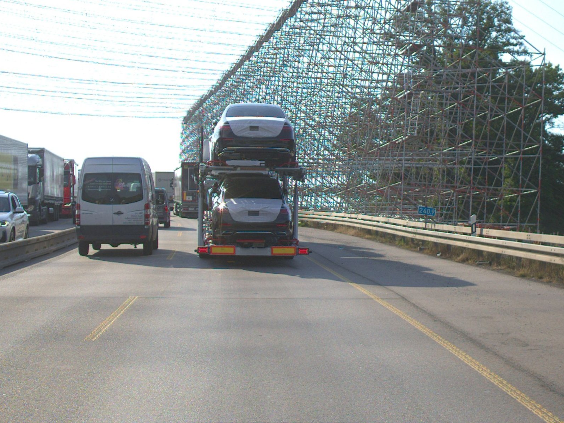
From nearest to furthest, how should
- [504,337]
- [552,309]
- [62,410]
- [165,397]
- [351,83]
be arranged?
1. [62,410]
2. [165,397]
3. [504,337]
4. [552,309]
5. [351,83]

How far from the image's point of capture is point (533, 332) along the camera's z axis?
13824 millimetres

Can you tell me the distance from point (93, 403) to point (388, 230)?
40.6 metres

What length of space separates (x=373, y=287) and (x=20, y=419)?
43.2 ft

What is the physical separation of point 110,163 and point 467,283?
12.0 m

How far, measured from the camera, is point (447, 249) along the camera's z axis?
34.6 metres

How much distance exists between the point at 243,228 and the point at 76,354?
49.7 feet

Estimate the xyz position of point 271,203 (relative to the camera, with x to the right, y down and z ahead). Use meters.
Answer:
(-0.23, -0.17, 26.85)

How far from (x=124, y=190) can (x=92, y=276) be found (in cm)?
776

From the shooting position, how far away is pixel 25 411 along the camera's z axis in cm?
858

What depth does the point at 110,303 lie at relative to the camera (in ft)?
56.4

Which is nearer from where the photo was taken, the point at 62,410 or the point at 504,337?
the point at 62,410

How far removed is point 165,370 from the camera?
10.6 metres

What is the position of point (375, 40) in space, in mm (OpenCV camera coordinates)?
(4835, -8812, 62739)

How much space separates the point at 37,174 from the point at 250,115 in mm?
30514

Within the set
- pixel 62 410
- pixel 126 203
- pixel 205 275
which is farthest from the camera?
pixel 126 203

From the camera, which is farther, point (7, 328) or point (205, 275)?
point (205, 275)

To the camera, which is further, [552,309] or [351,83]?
[351,83]

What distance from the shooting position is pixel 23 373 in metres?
10.4

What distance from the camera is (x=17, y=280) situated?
22120mm

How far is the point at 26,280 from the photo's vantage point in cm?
2216

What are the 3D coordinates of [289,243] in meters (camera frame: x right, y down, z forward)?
(0.18, 0.81, 30.86)

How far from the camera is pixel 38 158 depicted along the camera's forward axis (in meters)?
56.0
